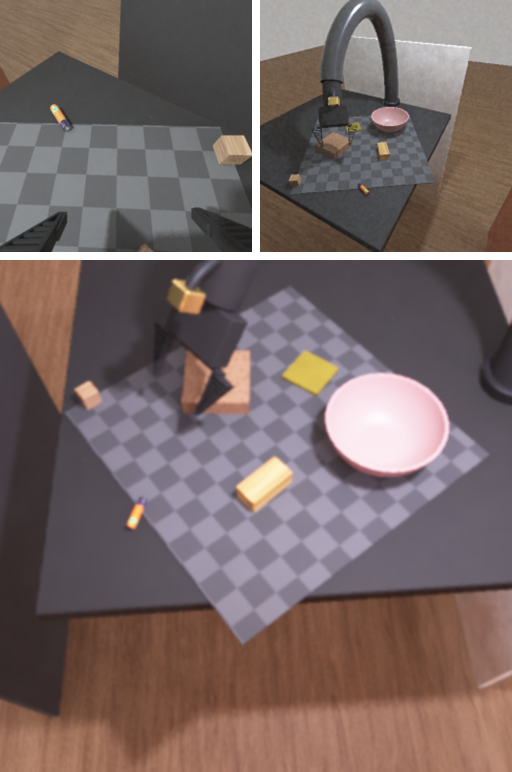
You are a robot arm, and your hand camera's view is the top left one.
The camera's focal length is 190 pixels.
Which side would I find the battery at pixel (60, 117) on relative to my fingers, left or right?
Left.
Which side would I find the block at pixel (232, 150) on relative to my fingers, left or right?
Right.
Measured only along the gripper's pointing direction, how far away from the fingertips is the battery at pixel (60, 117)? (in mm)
119 millimetres.
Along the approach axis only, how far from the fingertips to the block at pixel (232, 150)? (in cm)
7.5 centimetres.
